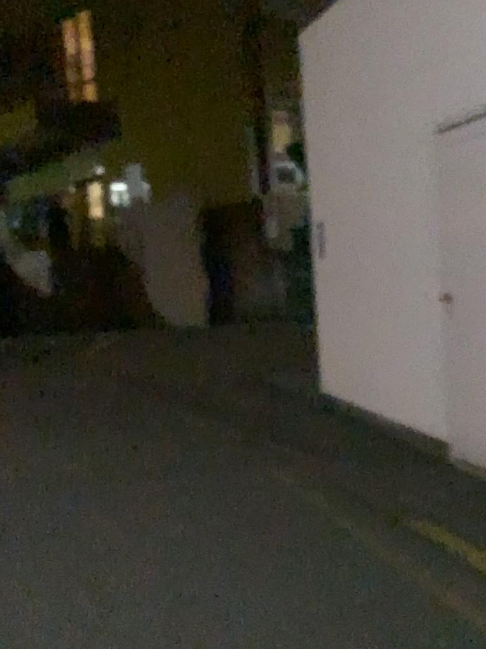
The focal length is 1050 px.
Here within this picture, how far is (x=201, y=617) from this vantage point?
405 cm

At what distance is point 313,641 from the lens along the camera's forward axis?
377 centimetres

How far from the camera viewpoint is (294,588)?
4380 millimetres

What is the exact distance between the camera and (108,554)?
4955 millimetres
